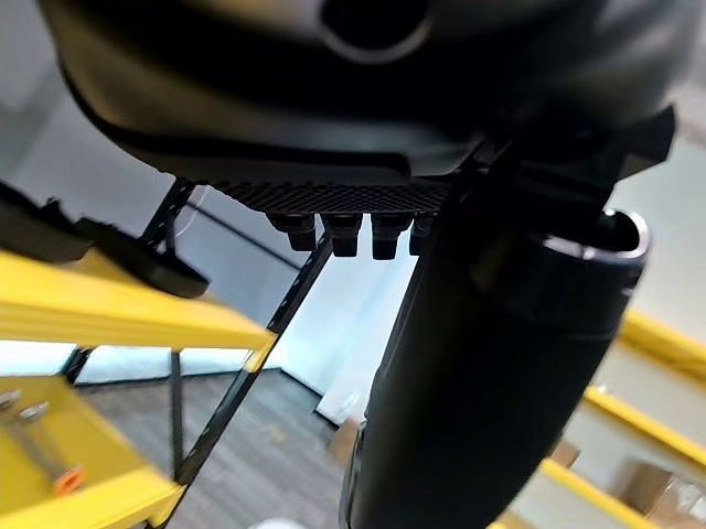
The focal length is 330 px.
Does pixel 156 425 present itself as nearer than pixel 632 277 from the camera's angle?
No

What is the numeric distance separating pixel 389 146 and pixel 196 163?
3.6cm

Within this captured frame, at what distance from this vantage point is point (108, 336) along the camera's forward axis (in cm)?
42.8

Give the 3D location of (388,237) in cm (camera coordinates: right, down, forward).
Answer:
(0.9, -1.7, 14.1)

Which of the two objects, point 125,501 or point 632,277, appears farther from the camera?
point 125,501

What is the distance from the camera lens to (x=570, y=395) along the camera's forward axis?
68mm

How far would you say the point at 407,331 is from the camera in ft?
0.249

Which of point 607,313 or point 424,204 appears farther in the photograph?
point 424,204

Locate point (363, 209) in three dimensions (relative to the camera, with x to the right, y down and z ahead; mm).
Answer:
(-1, -18, 90)

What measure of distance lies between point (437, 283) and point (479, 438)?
0.034 metres

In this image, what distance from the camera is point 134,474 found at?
0.644 meters

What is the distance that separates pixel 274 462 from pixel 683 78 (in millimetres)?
1485

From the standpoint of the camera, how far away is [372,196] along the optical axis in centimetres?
8.1

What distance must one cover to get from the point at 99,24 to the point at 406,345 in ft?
0.246

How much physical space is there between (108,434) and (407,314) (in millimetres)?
891

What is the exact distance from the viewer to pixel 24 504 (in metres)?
0.471

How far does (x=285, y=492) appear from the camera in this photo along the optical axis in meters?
1.156

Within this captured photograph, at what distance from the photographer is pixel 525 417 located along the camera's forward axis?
6.8 cm

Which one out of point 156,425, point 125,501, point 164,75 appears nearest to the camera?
point 164,75

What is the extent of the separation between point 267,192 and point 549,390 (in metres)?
0.076

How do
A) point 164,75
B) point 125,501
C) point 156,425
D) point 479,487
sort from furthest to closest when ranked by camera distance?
1. point 156,425
2. point 125,501
3. point 479,487
4. point 164,75

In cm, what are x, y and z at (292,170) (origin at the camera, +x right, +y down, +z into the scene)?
(-1.4, -2.1, 6.4)

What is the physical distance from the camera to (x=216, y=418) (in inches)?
29.48
